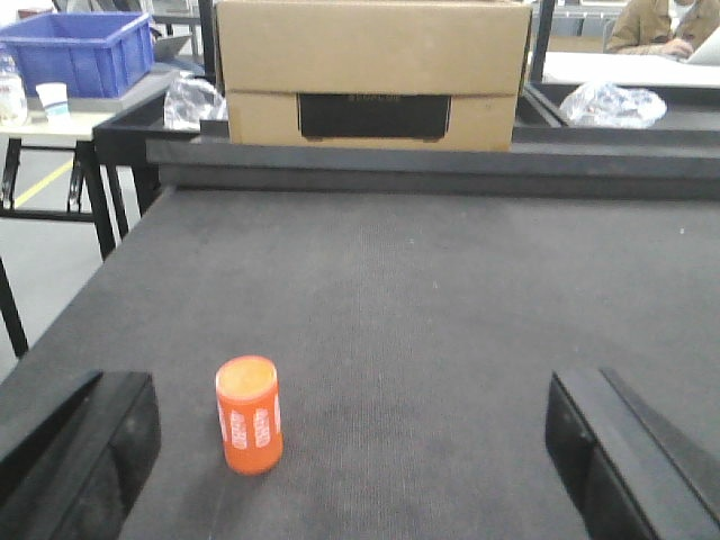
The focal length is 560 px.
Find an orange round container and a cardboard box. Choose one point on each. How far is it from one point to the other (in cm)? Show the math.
Orange round container: pixel (245, 381), depth ≈ 41.8 cm
Cardboard box: pixel (371, 73), depth ≈ 86.6 cm
Offset in the image plane ≈ 38.5 cm
Depth offset = 86.6 - 41.8 = 44.8 cm
Total distance = sqrt(offset in the image plane^2 + depth offset^2) = sqrt(38.5^2 + 44.8^2) = 59.1 cm
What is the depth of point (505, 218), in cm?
85.9
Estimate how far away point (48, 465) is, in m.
0.083
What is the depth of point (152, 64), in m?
1.842
